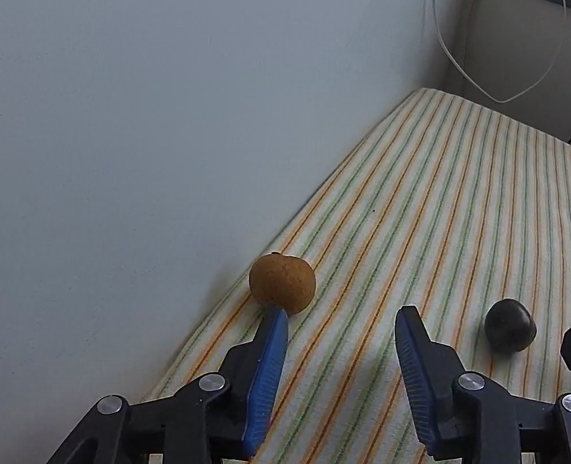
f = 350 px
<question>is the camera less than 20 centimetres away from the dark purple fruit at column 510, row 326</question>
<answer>yes</answer>
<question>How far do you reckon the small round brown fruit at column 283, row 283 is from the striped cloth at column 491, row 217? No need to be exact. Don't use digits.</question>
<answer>thirteen centimetres</answer>
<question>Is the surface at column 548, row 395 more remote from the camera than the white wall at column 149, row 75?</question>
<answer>yes</answer>
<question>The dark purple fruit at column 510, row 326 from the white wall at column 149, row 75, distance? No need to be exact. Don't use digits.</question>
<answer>fifteen centimetres</answer>
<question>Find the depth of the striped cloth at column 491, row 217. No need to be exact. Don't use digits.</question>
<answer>eighteen centimetres</answer>
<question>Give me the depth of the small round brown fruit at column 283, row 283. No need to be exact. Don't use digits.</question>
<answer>thirteen centimetres</answer>
